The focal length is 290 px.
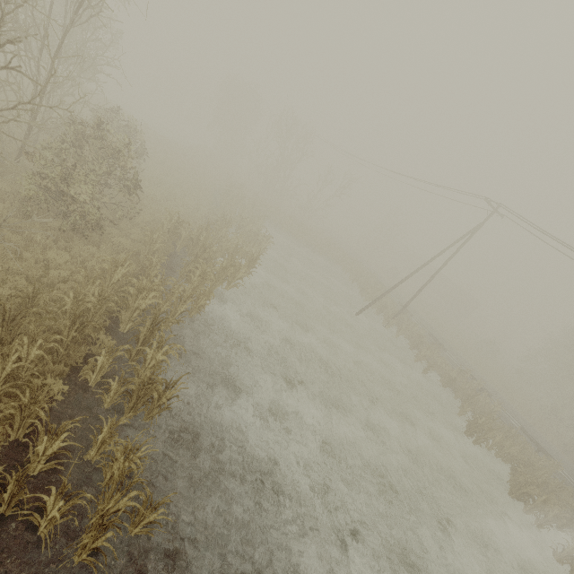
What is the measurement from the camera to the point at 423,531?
31.7ft

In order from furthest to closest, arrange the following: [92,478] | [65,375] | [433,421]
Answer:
[433,421] → [65,375] → [92,478]

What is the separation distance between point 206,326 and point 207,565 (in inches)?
278

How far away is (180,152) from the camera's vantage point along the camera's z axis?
103 ft

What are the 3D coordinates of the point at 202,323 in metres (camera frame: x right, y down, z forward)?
(-3.32, 1.42, 11.23)

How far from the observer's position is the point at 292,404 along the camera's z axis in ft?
35.2

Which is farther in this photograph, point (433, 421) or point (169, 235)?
point (433, 421)

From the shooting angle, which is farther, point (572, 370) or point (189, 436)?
point (572, 370)

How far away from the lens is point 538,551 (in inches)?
500

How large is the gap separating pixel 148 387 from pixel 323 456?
20.9 feet

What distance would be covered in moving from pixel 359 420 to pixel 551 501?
1196 cm

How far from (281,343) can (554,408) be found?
112ft

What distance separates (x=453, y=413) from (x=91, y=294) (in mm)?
21625

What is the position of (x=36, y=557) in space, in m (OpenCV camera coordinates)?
(-3.86, 4.17, 4.42)

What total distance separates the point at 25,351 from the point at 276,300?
12321mm

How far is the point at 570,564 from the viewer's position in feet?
40.5

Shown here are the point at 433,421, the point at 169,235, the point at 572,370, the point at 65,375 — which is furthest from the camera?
the point at 572,370

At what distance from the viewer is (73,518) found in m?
4.98

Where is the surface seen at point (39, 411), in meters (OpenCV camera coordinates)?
(-4.28, 2.14, 4.95)

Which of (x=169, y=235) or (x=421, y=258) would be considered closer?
(x=169, y=235)

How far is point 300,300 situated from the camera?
1914 centimetres
